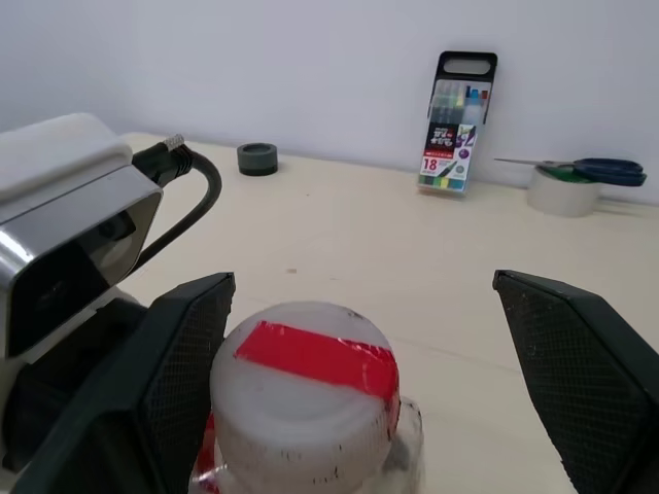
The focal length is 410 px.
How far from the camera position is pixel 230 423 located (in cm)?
7.4

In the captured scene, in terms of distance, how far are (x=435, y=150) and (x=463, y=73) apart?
12.0 centimetres

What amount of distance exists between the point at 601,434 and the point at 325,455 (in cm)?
4.5

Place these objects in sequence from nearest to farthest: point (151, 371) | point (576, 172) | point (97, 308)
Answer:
point (151, 371) → point (97, 308) → point (576, 172)

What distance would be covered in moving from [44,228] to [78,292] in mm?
27

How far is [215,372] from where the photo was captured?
3.21 inches

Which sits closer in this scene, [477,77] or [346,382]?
[346,382]

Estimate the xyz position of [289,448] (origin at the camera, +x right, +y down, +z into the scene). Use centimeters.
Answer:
(-0.6, 3.5, 6.9)

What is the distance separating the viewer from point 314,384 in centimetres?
7.7

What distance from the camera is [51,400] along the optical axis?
4.23 inches

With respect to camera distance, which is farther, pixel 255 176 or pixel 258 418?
pixel 255 176

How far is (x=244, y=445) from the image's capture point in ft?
0.24

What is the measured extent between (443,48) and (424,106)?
0.279 feet

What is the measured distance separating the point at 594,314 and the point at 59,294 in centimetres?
11.6

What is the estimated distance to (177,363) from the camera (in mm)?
68

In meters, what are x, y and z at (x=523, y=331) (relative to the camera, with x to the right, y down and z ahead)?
(0.044, 0.019, 0.089)

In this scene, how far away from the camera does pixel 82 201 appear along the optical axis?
94 mm

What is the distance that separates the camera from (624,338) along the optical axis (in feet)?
0.22

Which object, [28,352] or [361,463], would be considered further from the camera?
[28,352]

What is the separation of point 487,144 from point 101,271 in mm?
626

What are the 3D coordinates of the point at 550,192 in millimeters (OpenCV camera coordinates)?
(305, -72, 545)

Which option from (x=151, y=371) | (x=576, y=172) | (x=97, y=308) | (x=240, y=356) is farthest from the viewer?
(x=576, y=172)

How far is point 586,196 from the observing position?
53.3cm
